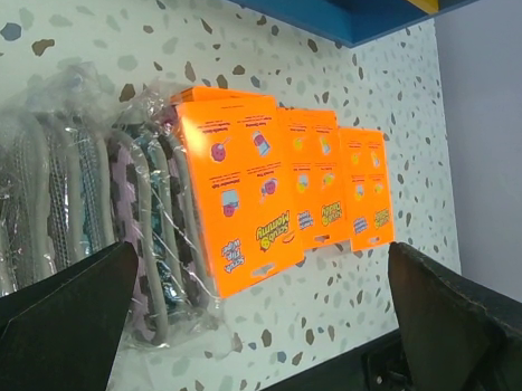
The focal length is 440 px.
For the bright-orange rectangular packet seen at 311,133 to have a smaller x coordinate than the orange packet seen at 230,136, which way must the x-axis increase across the image: right or left? left
Tap the bright-orange rectangular packet seen at 311,133 on its left side, camera view. Does the bright-orange rectangular packet seen at 311,133 end up closer or farther, relative to the orange packet seen at 230,136? farther
